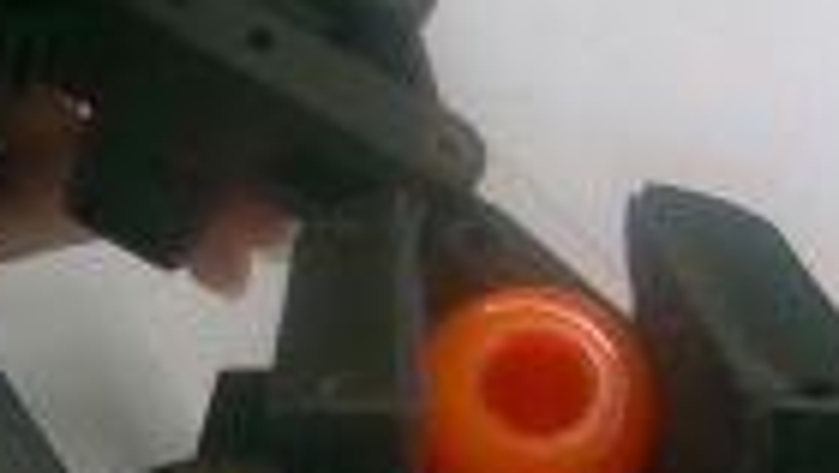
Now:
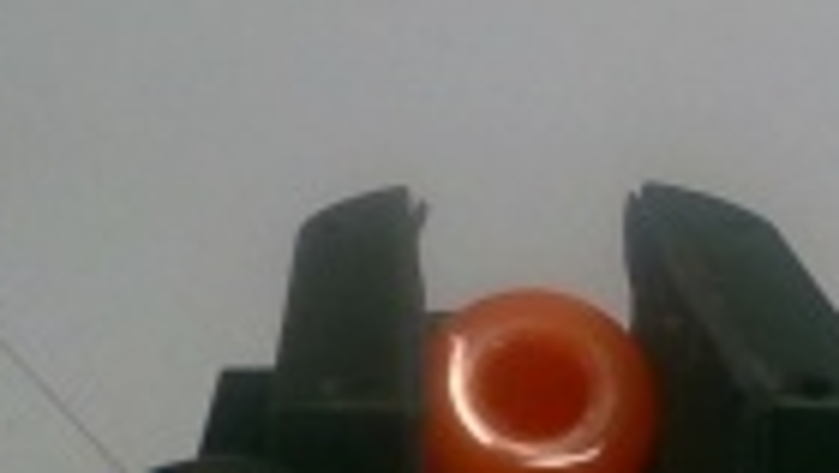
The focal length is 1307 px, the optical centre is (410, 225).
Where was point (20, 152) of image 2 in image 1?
[630, 151]
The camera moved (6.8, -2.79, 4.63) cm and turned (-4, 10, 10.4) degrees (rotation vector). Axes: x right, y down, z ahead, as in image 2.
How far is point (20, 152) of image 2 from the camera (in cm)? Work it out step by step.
In image 1: (630, 151)
Lens distortion: small
With the camera's turn undone = (630, 151) rotated by (4, -10, -10.4) degrees = (377, 43)
Shift in x = 377 - 20 = 357 px
Pixels from centre = 377 - 410 = -33 px
Depth = (focal length · move right - pixels from centre · move ahead) / shift = (1307 · 6.8 - (-33) · 4.63) / 357 = (8887.6 - (-152.79)) / 357 = 9040.39 / 357 = 25.3 cm
